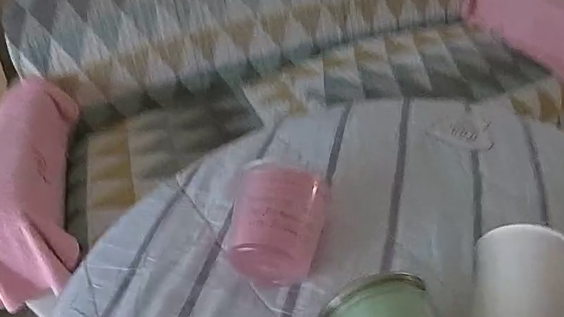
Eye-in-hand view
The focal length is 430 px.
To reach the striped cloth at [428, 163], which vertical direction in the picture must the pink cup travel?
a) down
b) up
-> b)
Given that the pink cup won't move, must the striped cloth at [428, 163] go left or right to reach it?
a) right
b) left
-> b)
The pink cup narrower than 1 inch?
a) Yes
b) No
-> b)
